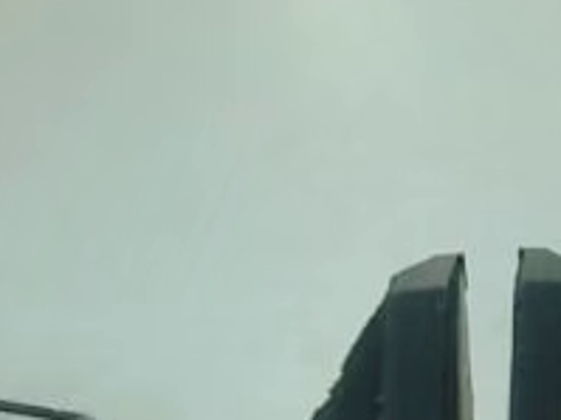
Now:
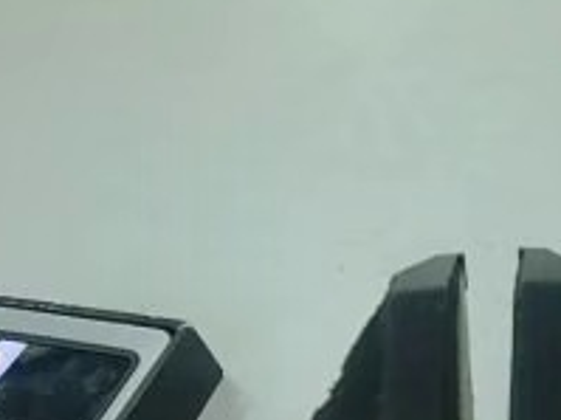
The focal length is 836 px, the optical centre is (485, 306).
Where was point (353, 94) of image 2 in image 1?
[294, 170]
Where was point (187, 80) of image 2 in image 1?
[133, 153]
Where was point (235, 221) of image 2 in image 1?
[163, 301]
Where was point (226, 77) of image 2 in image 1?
[172, 150]
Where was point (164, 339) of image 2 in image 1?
out of view
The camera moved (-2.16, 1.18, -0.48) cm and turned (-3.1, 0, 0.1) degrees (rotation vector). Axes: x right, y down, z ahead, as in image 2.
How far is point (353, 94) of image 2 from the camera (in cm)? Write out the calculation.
Same point in image 1: (294, 170)
Lens distortion: small
With the camera's turn undone = (294, 170) rotated by (3.1, 0, -0.1) degrees = (292, 123)
Shift in x = 292 − 353 = -61 px
Pixels from centre = 292 − 485 = -193 px
Depth = (focal length × move right − pixels from centre × move ahead) ÷ shift = (836 × (-2.16) − (-193) × (-0.48)) ÷ (-61) = (-1805.76 − 92.64) ÷ (-61) = -1898.4 ÷ (-61) = 31.1 cm
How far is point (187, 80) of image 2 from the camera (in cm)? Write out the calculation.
Same point in image 1: (133, 153)
Lens distortion: small
With the camera's turn undone = (133, 153) rotated by (3.1, 0, -0.1) degrees = (129, 106)
Shift in x = 129 − 187 = -58 px
Pixels from centre = 129 − 485 = -356 px
Depth = (focal length × move right − pixels from centre × move ahead) ÷ shift = (836 × (-2.16) − (-356) × (-0.48)) ÷ (-58) = (-1805.76 − 170.88) ÷ (-58) = -1976.64 ÷ (-58) = 34.1 cm
